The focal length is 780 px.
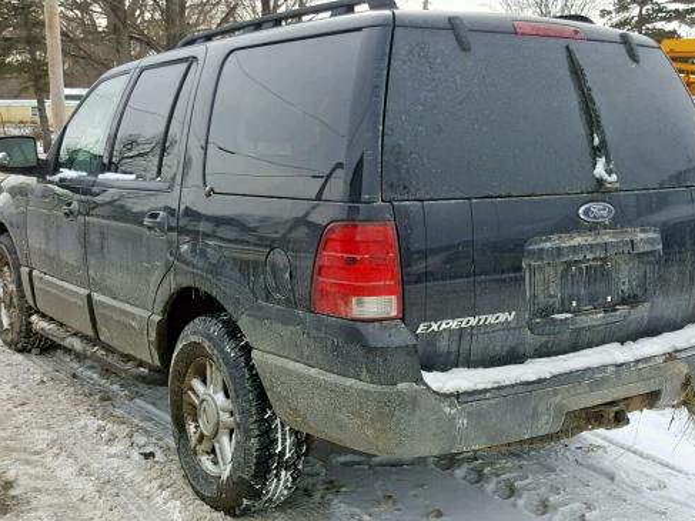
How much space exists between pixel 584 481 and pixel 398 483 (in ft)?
2.84

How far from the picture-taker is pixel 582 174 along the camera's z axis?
2940 mm

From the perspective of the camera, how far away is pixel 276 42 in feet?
10.5

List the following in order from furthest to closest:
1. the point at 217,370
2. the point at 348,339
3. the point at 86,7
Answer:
the point at 86,7 → the point at 217,370 → the point at 348,339

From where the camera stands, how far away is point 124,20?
16799 mm

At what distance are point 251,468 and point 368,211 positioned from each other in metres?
1.21

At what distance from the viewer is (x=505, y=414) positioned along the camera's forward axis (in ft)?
8.76

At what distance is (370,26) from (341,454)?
216 cm

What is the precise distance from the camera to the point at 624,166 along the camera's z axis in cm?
306

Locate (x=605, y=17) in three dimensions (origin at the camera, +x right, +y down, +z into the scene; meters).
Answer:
(13.87, -13.02, 41.36)

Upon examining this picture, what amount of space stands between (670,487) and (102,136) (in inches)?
138

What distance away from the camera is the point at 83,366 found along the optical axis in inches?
217

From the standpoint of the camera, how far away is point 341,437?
271cm

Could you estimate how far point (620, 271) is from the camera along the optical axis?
298 centimetres

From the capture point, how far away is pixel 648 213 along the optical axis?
3.06 meters

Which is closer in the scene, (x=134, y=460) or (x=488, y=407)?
(x=488, y=407)

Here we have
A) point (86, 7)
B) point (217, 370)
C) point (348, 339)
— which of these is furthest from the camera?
point (86, 7)

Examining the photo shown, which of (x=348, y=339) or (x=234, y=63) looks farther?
(x=234, y=63)

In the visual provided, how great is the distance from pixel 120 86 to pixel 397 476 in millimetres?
2633

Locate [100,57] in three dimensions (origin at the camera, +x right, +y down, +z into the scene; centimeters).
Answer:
(-589, -484, 1901)

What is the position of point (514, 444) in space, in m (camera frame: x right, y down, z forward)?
(0.61, 0.68, 2.82)

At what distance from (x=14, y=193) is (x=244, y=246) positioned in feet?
10.3

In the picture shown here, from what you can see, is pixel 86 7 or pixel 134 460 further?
pixel 86 7
